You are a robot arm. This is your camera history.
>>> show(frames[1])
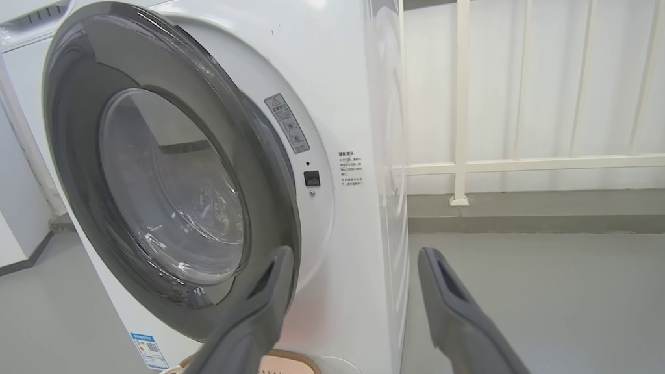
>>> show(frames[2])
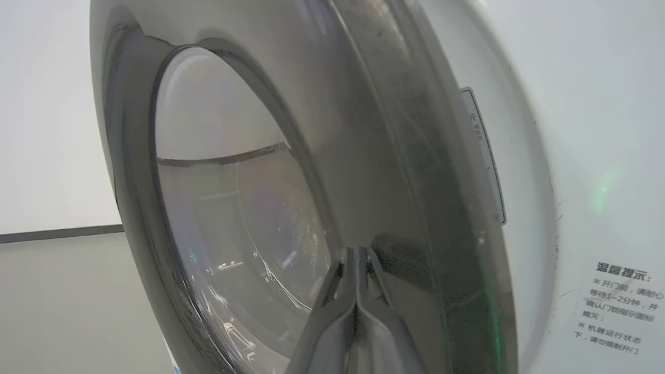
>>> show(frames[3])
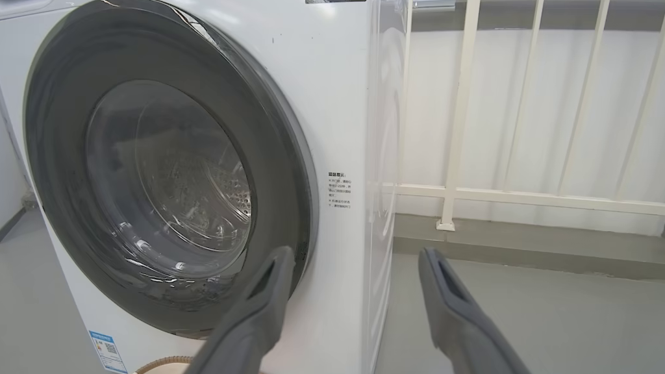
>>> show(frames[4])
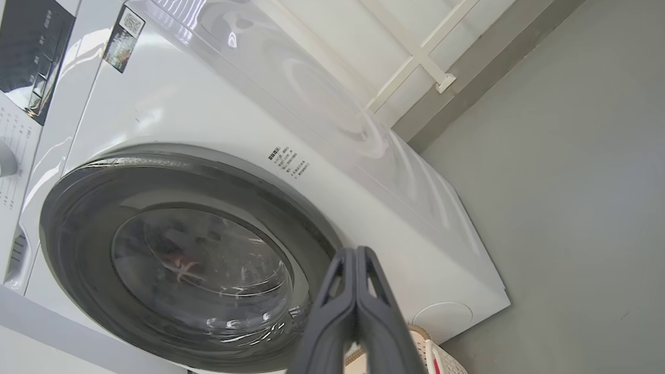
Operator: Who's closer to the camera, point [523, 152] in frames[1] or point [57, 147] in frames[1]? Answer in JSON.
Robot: {"result": "point [57, 147] in frames[1]"}
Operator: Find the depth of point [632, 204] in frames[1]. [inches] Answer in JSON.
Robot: {"result_in": 40.8}
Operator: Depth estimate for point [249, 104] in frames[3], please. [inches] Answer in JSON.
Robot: {"result_in": 13.8}
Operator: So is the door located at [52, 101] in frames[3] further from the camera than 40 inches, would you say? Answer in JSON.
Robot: {"result": false}
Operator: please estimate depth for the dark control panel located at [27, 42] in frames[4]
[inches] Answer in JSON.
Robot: {"result_in": 13.6}
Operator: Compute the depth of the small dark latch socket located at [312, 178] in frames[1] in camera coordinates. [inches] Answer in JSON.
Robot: {"result_in": 18.1}
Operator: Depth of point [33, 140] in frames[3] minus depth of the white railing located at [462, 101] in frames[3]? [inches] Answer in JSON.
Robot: {"result_in": -22.2}
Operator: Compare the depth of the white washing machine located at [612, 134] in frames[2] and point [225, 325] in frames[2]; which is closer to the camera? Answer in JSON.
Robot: {"result": "white washing machine located at [612, 134] in frames[2]"}
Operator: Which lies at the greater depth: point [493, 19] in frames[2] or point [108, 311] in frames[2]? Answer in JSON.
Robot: {"result": "point [108, 311] in frames[2]"}
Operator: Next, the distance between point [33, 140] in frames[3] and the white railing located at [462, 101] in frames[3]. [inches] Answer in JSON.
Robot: {"result_in": 41.8}
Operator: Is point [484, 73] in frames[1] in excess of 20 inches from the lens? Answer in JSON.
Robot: {"result": true}
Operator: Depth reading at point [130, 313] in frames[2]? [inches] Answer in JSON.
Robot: {"result_in": 35.2}
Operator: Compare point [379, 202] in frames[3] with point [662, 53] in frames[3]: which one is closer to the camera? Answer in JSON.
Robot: {"result": "point [379, 202] in frames[3]"}
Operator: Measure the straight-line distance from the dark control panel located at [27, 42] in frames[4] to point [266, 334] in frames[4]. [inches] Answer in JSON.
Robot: {"result_in": 21.0}
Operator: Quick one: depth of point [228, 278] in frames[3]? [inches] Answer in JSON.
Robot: {"result_in": 19.0}
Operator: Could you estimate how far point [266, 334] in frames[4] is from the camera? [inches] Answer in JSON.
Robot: {"result_in": 22.8}
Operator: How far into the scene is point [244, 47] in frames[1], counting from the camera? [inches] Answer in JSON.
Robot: {"result_in": 16.3}
